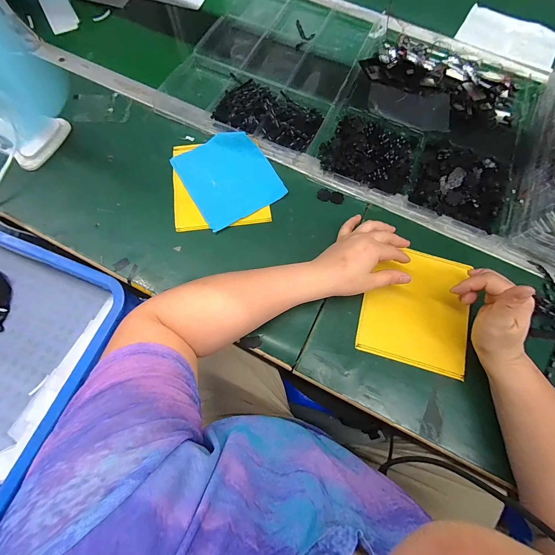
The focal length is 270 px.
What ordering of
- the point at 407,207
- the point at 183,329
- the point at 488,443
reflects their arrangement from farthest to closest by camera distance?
the point at 407,207
the point at 488,443
the point at 183,329

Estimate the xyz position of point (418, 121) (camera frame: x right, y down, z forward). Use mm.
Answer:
(261, -289, 499)

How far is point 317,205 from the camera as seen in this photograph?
45.1 centimetres

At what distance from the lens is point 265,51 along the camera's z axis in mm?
586

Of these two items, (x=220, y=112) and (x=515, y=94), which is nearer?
(x=220, y=112)

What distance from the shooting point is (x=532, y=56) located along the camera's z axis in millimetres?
607

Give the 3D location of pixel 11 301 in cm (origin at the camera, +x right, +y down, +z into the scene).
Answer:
(-58.2, 5.3, 58.9)

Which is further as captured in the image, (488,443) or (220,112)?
(220,112)

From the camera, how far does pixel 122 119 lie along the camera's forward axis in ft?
1.633

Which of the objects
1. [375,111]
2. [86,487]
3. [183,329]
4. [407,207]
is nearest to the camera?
[86,487]

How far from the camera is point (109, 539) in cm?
12.0

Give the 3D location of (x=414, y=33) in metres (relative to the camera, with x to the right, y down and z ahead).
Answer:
(0.301, -0.538, 0.594)

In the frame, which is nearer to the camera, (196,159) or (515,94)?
(196,159)

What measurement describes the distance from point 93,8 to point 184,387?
851 millimetres

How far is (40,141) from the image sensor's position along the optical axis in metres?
0.450

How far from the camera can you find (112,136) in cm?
48.4

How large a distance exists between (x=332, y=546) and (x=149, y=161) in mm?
551

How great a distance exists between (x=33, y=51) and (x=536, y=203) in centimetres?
94.9

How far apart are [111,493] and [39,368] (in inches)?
22.78

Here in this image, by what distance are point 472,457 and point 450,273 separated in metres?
0.242

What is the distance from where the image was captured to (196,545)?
0.457ft

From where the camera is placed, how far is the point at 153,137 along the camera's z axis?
1.607 feet

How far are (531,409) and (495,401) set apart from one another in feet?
0.126
